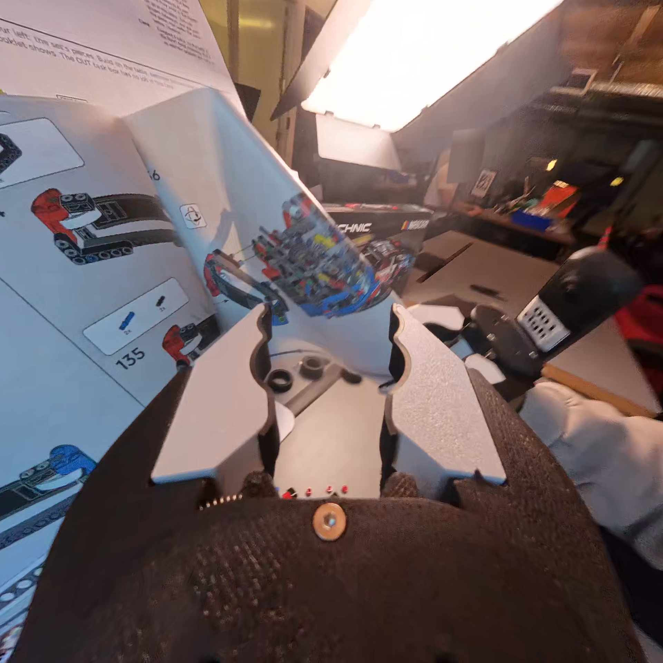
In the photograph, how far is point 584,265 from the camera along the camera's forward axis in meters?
0.194

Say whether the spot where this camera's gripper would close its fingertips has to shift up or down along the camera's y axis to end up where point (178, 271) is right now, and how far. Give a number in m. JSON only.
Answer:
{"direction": "up", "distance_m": 0.025}

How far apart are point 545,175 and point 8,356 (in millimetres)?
5739

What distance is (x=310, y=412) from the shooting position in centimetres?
44.2

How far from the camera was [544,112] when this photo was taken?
14.995 feet

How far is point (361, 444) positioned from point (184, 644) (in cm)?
40.0

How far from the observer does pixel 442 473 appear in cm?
6.2

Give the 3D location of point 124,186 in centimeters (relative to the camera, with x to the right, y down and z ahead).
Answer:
(-12.1, -8.5, 16.3)

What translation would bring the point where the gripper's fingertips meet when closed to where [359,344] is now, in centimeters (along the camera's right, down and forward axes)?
(2.0, 2.4, 4.5)

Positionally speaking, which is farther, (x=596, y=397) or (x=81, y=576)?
(x=596, y=397)

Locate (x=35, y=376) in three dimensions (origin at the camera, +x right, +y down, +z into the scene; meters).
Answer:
(-0.137, 0.021, 0.128)

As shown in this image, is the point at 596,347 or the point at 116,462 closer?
the point at 116,462

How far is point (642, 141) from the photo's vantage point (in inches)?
164.67

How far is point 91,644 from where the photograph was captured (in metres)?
0.038

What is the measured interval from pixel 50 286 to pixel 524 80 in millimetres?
554

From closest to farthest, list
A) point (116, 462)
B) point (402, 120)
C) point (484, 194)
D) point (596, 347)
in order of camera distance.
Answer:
point (116, 462)
point (402, 120)
point (596, 347)
point (484, 194)

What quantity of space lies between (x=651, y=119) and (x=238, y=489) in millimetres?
6948

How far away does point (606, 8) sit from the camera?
3.668m

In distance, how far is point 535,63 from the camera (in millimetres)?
353

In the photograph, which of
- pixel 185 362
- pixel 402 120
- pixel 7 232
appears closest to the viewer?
pixel 7 232

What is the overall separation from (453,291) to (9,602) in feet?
3.214

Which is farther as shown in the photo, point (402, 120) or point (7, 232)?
point (402, 120)

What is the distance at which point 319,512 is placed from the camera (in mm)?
52

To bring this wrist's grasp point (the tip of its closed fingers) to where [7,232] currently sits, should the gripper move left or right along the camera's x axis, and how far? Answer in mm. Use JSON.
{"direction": "left", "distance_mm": 148}

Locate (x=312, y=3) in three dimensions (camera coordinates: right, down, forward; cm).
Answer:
(-24.9, -426.1, 361.1)

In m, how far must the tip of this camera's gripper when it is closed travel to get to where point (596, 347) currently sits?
0.943
